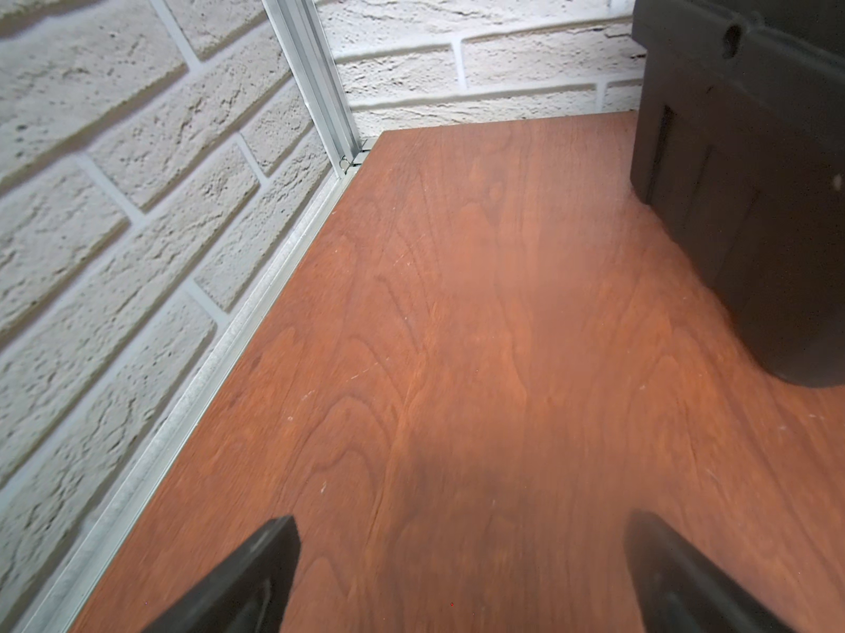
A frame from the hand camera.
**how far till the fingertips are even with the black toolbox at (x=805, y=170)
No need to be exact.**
7cm

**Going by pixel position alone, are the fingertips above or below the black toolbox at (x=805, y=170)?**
below

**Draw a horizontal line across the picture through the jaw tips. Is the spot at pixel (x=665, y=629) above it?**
no

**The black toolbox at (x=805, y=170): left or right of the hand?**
right

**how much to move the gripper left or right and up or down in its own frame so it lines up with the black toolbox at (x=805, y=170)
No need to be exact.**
right 12cm, then up 8cm

